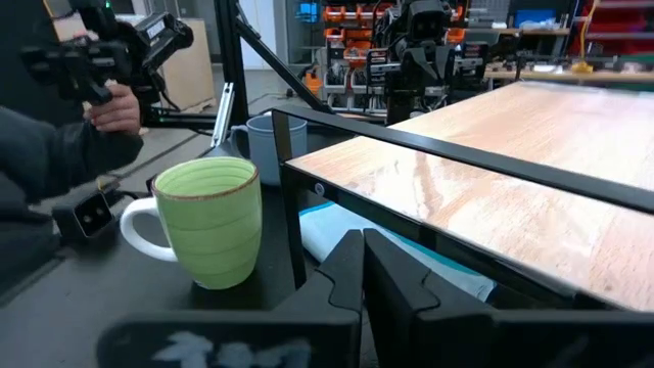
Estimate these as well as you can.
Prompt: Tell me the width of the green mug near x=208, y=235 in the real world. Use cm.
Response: 11.8 cm

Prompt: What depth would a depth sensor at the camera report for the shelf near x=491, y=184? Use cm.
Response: 17.1 cm

